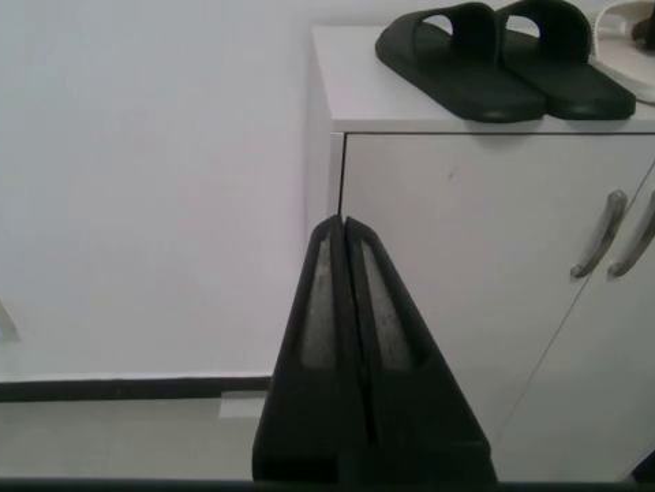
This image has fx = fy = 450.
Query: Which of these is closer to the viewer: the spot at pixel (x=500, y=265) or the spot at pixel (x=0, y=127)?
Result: That's the spot at pixel (x=500, y=265).
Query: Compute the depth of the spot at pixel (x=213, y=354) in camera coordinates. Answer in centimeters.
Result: The depth is 80.9 cm.
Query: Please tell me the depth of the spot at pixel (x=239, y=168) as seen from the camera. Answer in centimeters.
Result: Depth: 58.2 cm.
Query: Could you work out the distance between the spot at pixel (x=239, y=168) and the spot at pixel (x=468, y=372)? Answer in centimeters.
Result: Straight line: 36.8 cm.
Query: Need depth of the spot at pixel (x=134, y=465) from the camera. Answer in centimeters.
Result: 77.8 cm, roughly.
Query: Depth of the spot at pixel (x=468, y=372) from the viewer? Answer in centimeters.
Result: Estimated at 47.4 cm.
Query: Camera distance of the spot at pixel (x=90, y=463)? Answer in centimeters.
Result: Roughly 77.3 cm from the viewpoint.
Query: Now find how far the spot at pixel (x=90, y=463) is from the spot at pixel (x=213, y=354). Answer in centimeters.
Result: 29.1 cm
